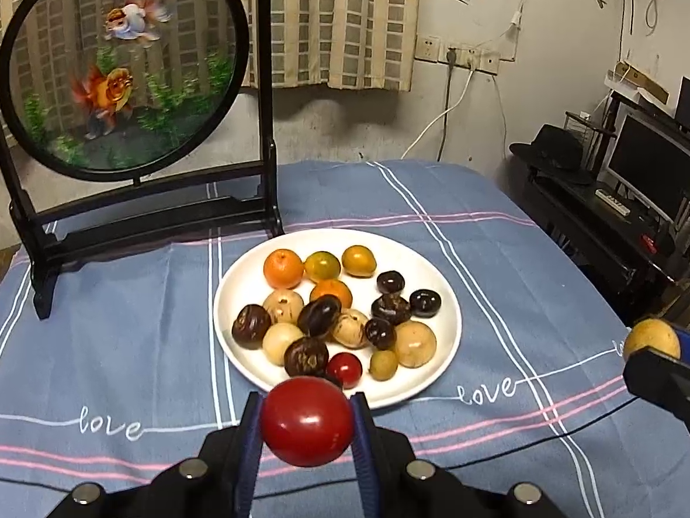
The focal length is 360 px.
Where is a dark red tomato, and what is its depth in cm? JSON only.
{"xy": [306, 420], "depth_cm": 10.1}
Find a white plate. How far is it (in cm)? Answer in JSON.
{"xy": [245, 285], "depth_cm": 40.1}
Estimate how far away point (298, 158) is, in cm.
109.9
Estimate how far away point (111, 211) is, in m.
0.55
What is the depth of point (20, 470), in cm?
23.7
